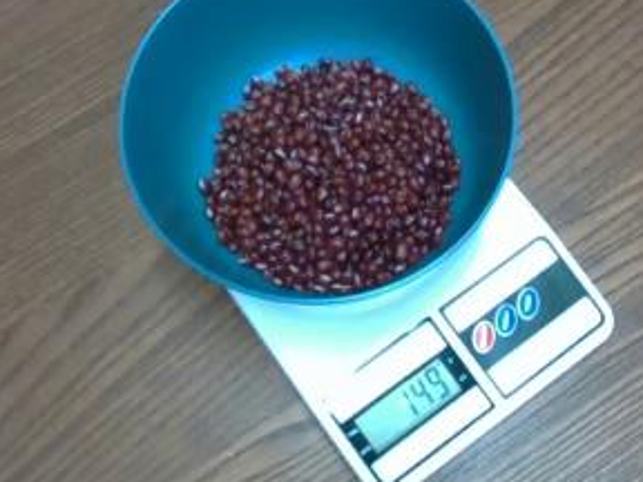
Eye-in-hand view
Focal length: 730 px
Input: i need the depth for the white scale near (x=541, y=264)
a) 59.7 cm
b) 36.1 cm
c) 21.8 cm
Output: b
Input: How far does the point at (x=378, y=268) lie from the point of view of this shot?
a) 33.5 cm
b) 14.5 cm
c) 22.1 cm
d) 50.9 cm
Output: a
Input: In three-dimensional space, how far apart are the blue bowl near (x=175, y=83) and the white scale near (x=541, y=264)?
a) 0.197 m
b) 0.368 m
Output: a
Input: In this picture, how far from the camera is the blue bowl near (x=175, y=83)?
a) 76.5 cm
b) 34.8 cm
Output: b
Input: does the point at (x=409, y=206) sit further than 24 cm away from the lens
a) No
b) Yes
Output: b
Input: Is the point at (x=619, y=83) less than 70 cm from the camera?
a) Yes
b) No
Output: a
